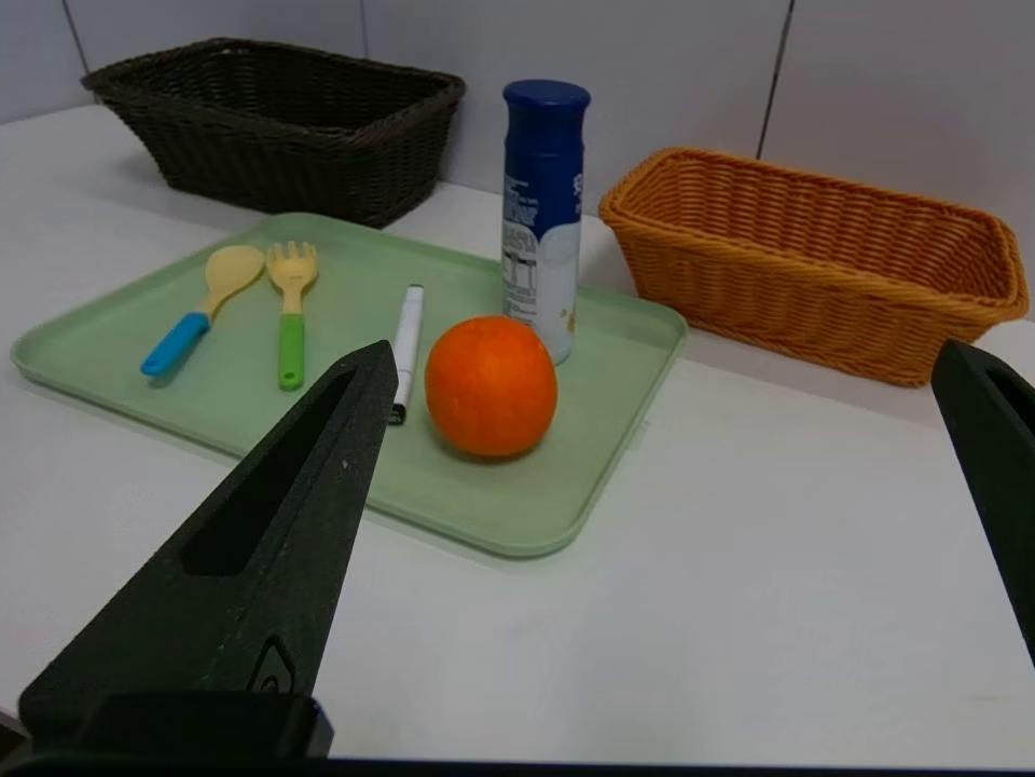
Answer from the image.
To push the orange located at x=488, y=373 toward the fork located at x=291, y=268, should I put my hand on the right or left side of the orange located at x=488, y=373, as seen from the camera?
right

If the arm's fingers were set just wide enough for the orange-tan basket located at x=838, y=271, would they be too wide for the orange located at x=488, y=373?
yes

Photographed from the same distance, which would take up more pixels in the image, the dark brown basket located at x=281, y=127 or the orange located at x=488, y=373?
the dark brown basket

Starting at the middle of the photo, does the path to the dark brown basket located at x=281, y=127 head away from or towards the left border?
towards

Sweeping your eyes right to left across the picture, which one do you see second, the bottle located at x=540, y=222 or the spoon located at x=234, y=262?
the spoon

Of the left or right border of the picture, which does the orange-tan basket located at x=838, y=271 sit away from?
left

